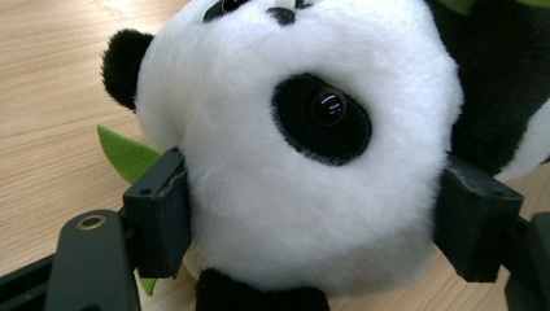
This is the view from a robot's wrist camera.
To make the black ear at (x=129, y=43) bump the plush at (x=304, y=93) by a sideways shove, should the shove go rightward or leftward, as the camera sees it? rightward
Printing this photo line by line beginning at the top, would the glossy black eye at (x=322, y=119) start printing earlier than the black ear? no
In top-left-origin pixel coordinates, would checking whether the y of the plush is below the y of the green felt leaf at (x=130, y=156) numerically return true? yes
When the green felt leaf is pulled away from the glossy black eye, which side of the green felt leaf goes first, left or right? left
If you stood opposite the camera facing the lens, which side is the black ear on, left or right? right
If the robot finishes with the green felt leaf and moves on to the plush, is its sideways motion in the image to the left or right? right
